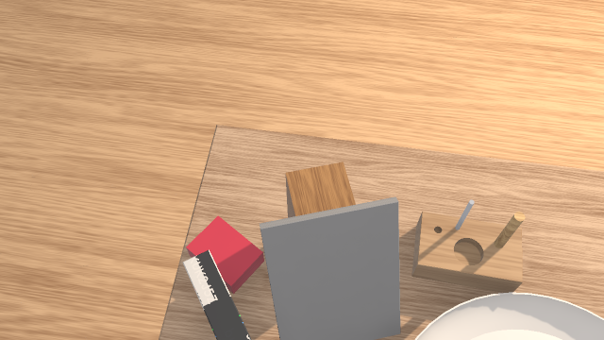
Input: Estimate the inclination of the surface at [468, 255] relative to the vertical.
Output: roughly 90°
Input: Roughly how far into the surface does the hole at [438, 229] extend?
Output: roughly 0.8 centimeters
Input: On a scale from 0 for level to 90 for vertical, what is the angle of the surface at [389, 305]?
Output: roughly 62°
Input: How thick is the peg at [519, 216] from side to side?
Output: roughly 0.9 centimeters
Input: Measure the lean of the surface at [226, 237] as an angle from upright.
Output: roughly 90°
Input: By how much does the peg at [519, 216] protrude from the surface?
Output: roughly 6.2 centimeters
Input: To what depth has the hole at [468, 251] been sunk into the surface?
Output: roughly 1.0 centimeters
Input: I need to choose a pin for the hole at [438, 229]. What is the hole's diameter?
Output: roughly 0.8 centimeters
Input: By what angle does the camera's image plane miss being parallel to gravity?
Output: roughly 60°
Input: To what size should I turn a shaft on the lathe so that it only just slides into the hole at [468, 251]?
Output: roughly 2.9 centimeters
